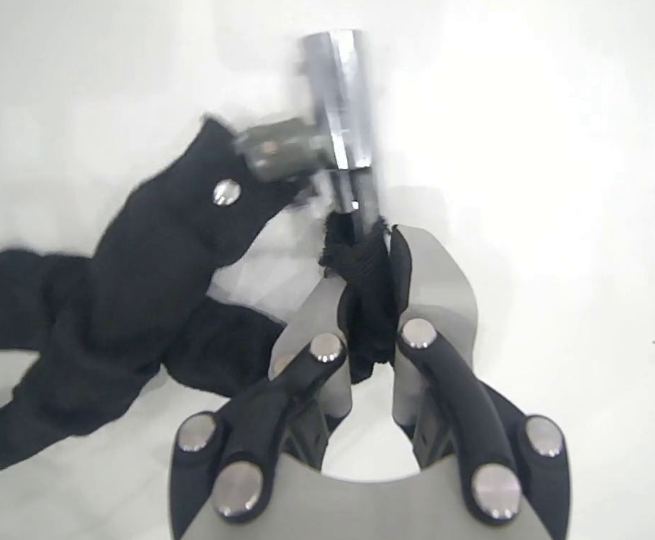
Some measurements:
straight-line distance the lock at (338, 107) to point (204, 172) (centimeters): 4.0
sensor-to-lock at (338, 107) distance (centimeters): 8.7
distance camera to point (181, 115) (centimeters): 10.7
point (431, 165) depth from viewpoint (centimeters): 11.1
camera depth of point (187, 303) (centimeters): 11.4
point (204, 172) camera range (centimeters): 9.5
